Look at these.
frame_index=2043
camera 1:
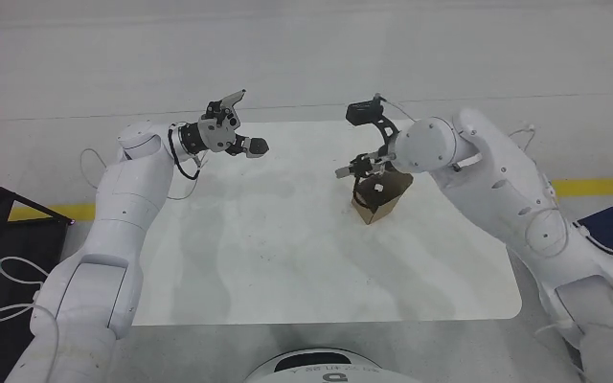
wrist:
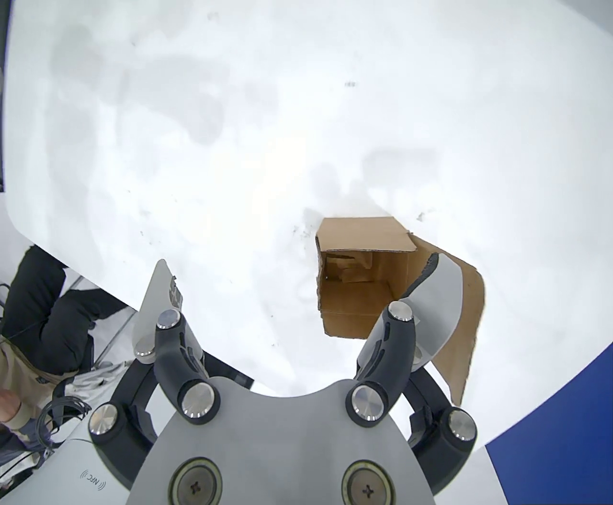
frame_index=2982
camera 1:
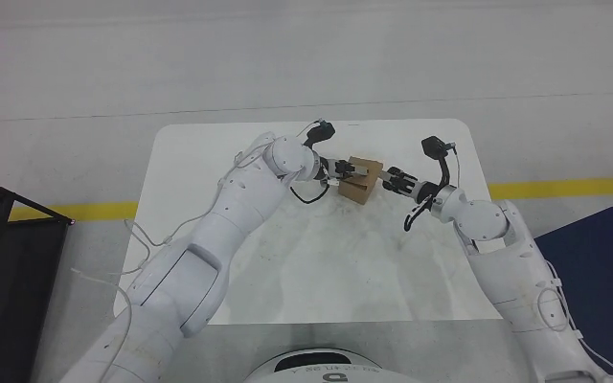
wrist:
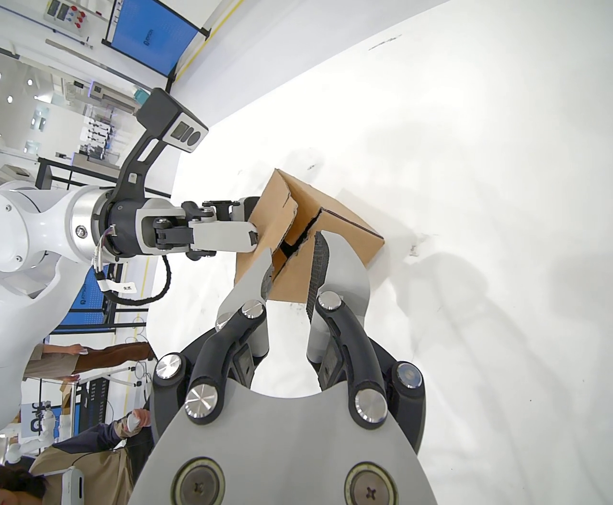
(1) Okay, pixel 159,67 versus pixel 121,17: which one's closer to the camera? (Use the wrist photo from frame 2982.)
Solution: Depth-wise, of pixel 159,67 and pixel 121,17, the nearer is pixel 121,17.
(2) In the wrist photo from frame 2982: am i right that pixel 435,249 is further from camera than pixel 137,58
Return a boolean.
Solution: false
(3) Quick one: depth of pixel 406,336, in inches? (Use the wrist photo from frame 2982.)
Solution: The distance from the camera to pixel 406,336 is 6.9 inches.
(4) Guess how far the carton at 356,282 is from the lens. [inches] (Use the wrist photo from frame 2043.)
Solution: The carton at 356,282 is at a depth of 11.0 inches.
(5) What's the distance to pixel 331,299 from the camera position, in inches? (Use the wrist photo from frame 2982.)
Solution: Measured from the camera, pixel 331,299 is 3.3 inches away.
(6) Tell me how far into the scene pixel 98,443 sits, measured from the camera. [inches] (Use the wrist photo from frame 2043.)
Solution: The depth of pixel 98,443 is 2.5 inches.
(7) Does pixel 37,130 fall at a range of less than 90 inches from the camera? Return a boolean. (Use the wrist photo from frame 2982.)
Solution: false
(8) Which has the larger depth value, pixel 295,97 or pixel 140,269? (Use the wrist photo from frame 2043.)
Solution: From the camera's viewpoint, the farther of pixel 295,97 and pixel 140,269 is pixel 140,269.
